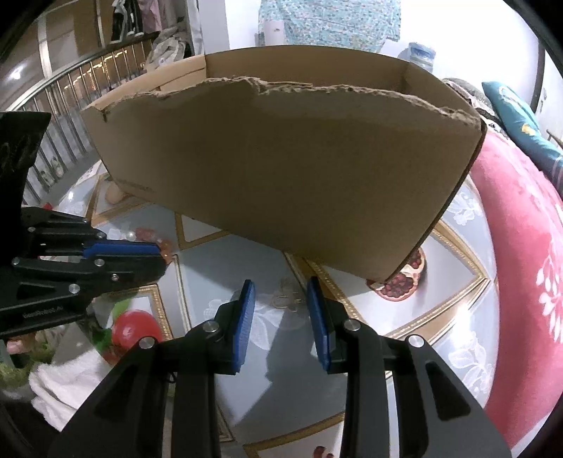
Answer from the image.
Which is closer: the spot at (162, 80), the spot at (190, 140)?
The spot at (190, 140)

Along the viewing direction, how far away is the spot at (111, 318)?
11.6 cm

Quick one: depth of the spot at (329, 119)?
6.3 cm

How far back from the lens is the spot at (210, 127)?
8.5 cm

